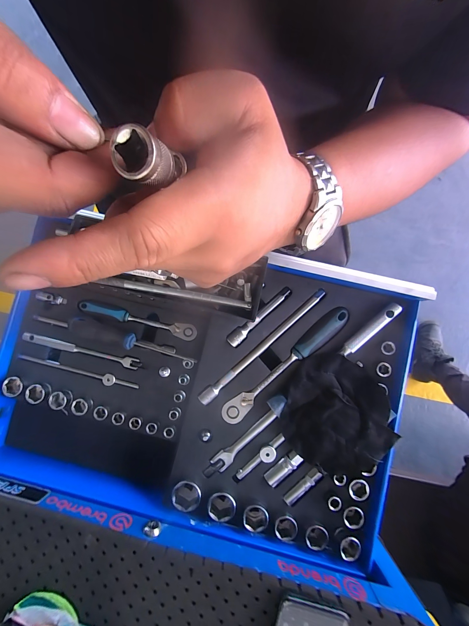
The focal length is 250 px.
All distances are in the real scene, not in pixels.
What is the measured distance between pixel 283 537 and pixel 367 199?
0.429 m

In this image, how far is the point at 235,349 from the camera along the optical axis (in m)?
0.373

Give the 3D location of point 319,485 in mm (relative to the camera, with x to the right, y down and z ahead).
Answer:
(121, 246, 350)

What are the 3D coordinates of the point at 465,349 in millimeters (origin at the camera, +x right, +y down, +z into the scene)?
(1140, 178, 1209)

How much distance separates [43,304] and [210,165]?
0.415 meters

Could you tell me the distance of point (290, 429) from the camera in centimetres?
35.6

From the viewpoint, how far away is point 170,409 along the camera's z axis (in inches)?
14.43

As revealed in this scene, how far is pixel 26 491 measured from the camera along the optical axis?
12.32 inches

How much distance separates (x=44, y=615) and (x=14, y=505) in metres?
0.117

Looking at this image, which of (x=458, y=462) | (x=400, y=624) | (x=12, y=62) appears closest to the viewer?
(x=12, y=62)

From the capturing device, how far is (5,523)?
0.932 ft

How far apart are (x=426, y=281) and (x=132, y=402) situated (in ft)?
4.699

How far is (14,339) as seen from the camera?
372 millimetres

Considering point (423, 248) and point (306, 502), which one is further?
point (423, 248)

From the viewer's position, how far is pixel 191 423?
36.5cm

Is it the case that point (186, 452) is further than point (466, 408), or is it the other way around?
point (466, 408)

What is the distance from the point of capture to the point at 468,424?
44.74 inches

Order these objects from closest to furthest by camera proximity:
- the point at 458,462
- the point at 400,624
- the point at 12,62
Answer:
the point at 12,62 < the point at 400,624 < the point at 458,462

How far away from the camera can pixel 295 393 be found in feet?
1.156

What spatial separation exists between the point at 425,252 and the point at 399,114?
1385mm

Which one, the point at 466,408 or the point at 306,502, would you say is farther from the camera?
the point at 466,408

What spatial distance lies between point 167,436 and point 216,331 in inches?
6.52

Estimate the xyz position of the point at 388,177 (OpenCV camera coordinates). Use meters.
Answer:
(0.121, -0.107, 0.194)
